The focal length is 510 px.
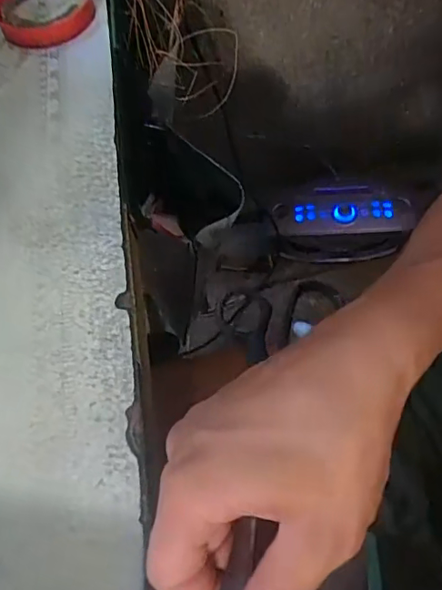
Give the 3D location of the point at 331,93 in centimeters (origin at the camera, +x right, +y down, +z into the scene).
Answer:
(20.2, -36.8, 94.0)

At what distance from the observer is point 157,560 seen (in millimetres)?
202

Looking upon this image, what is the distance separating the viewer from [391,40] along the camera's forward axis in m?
0.858

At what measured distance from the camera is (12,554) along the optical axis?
0.249m

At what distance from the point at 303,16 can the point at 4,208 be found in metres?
0.687

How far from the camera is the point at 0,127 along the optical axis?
40.4 centimetres

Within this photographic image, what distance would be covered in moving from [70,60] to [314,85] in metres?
0.595

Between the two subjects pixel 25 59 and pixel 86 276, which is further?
pixel 25 59

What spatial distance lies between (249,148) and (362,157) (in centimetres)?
25.2

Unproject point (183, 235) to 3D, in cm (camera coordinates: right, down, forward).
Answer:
(-4.0, -6.3, 53.8)

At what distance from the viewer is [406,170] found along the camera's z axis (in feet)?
3.805

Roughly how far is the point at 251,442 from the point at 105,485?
0.365 ft

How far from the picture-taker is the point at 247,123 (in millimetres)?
998

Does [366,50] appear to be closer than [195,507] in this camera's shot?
No

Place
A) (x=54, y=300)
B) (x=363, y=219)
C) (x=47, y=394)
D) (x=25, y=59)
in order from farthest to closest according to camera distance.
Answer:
(x=363, y=219)
(x=25, y=59)
(x=54, y=300)
(x=47, y=394)

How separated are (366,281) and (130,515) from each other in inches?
38.30

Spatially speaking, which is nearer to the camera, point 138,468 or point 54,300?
point 138,468

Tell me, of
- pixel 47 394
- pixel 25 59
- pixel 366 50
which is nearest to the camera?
pixel 47 394

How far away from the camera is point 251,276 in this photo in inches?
46.36

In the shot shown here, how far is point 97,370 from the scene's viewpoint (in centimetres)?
29.4

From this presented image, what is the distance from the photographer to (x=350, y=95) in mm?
949

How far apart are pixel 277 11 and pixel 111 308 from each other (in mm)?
744

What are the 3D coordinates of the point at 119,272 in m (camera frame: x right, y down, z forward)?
(-0.065, -0.014, 0.328)
